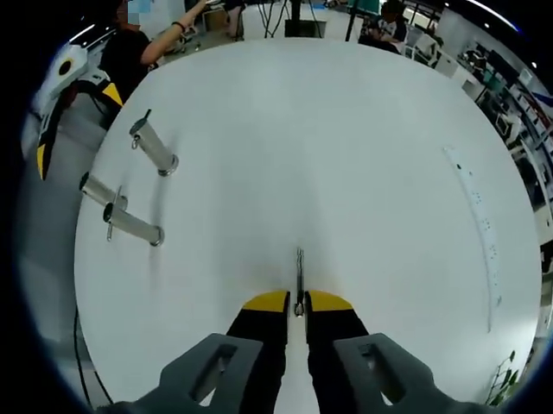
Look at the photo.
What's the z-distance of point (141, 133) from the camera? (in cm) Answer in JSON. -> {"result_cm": 10}
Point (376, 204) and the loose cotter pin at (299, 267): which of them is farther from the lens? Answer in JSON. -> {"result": "point (376, 204)"}
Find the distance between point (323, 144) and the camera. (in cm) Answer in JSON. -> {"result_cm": 17}
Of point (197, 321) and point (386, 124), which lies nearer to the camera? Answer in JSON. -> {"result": "point (197, 321)"}
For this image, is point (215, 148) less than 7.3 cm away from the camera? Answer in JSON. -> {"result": false}
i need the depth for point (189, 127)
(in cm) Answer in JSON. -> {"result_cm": 19}
